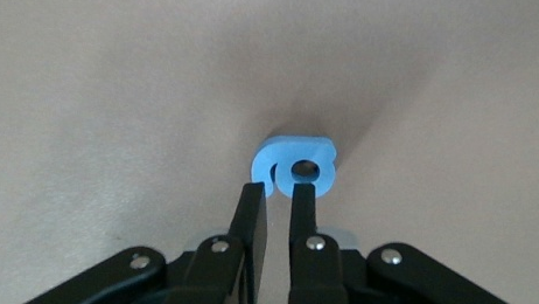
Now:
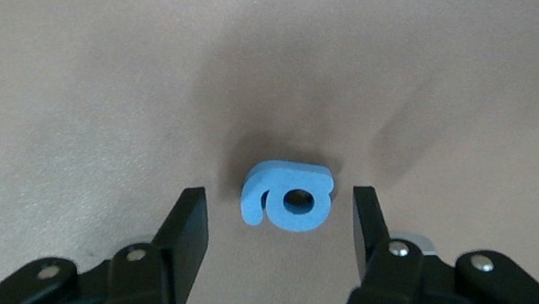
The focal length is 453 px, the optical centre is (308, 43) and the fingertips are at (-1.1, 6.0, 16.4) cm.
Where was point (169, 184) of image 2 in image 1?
[184, 166]
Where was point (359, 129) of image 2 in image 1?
[356, 100]
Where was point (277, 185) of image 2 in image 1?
[284, 158]
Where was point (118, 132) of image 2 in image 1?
[132, 123]
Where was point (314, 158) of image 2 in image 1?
[316, 130]
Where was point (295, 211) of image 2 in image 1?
[303, 180]
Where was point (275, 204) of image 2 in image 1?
[284, 175]
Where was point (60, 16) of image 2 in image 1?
[68, 20]
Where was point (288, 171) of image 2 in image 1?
[293, 144]
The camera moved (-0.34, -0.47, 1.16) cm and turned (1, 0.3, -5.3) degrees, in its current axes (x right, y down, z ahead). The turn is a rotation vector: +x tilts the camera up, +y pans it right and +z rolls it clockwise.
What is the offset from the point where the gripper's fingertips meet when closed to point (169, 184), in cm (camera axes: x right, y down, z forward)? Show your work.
Match in image 1: (184, 166)
Lens distortion: small
Without the rotation = (184, 166) rotated by (-1, -0.3, 5.3) degrees = (170, 163)
Disparity in y = 163 − 184 = -21 px
Pixels from centre = 163 − 43 = 120 px
Depth = (focal length × move down − pixels from centre × move ahead) ÷ disparity = (453 × (-0.47) − 120 × 1.16) ÷ (-21) = (-212.91 − 139.2) ÷ (-21) = -352.11 ÷ (-21) = 16.8 cm
Right of the camera = (x − centre x) × depth ÷ focal length = (169 − 308) × 16.8 ÷ 453 = -5.2 cm
Down from the camera = (y − centre y) × depth ÷ focal length = (184 − 43) × 16.8 ÷ 453 = 5.2 cm
Offset = (right, down, depth) − fingertips = (-5.2, 5.2, 16.8) − (-1.1, 6.0, 16.4) = (-4.1, -0.8, 0.4) cm
Between the fingers? maybe
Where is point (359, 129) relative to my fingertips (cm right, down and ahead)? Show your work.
Match in image 1: (356, 100)
Lens distortion: small
Without the rotation = (356, 100) rotated by (-1, -0.3, 5.3) degrees = (348, 112)
Disparity in y = 112 − 129 = -17 px
Pixels from centre = 112 − 43 = 69 px
Depth = (focal length × move down − pixels from centre × move ahead) ÷ disparity = (453 × (-0.47) − 69 × 1.16) ÷ (-17) = (-212.91 − 80.04) ÷ (-17) = -292.95 ÷ (-17) = 17.2 cm
Right of the camera = (x − centre x) × depth ÷ focal length = (359 − 308) × 17.2 ÷ 453 = 1.9 cm
Down from the camera = (y − centre y) × depth ÷ focal length = (129 − 43) × 17.2 ÷ 453 = 3.3 cm
Offset = (right, down, depth) − fingertips = (1.9, 3.3, 17.2) − (-1.1, 6.0, 16.4) = (3.0, -2.7, 0.8) cm
Between the fingers? no
